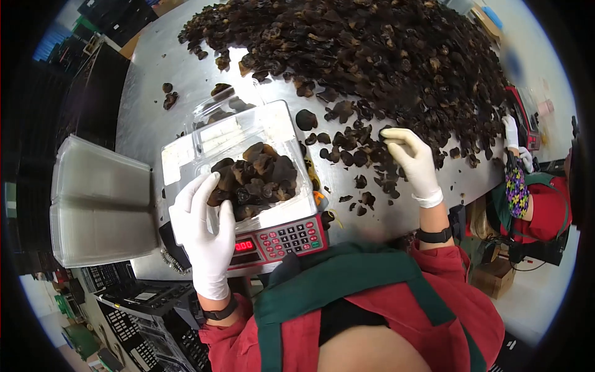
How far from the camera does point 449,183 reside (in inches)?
15.91

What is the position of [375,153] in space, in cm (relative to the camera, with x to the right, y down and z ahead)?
(19.0, -6.7, 41.8)

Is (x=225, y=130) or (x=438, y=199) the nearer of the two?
(x=438, y=199)

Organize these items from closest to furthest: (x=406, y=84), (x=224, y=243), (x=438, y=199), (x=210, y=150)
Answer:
(x=224, y=243)
(x=438, y=199)
(x=210, y=150)
(x=406, y=84)

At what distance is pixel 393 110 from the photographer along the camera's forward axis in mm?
412

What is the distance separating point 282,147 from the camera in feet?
1.067

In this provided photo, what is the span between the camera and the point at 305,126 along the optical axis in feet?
1.432

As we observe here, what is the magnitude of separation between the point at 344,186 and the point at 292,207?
0.529 feet

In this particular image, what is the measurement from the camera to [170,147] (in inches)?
13.57

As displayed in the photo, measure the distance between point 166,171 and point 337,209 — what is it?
389 mm

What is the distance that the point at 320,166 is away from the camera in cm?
42.5

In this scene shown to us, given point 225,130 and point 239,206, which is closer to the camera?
point 239,206

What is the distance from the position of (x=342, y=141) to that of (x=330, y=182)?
0.098 metres

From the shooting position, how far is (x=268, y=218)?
0.316m

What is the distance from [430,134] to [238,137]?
0.456 meters

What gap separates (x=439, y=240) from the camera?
0.885ft

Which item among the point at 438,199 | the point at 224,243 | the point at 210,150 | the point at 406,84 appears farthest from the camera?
the point at 406,84

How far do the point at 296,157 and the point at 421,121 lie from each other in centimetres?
35.3

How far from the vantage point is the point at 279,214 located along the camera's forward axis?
1.035ft

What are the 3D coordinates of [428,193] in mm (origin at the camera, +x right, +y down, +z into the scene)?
(228, 20, 264)

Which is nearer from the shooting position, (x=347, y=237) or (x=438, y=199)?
(x=438, y=199)

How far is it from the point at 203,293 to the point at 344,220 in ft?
1.058

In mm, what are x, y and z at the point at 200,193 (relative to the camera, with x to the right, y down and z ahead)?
(-113, 14, 210)
